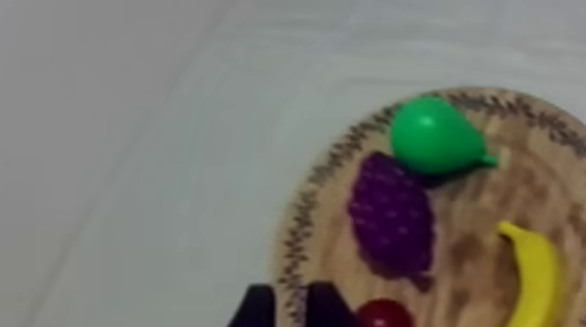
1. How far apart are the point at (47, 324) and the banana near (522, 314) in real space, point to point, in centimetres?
56.7 centimetres
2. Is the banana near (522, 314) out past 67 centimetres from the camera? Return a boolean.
false
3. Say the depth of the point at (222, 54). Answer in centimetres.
77.1 centimetres
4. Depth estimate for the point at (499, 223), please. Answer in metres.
0.453 metres
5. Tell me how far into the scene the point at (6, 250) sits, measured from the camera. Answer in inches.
24.1 inches
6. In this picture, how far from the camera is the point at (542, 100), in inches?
19.8 inches
